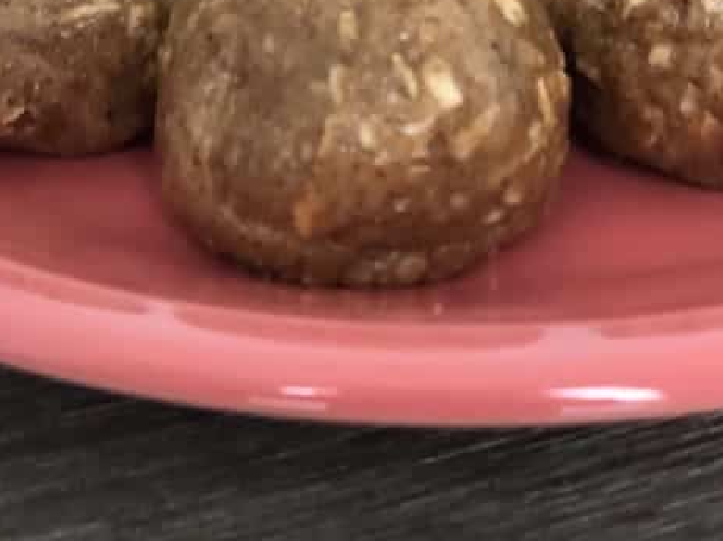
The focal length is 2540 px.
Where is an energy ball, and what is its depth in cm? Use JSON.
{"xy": [361, 101], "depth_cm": 24.8}
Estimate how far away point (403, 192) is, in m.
0.25
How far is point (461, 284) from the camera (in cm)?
25.9
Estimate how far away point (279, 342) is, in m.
0.23
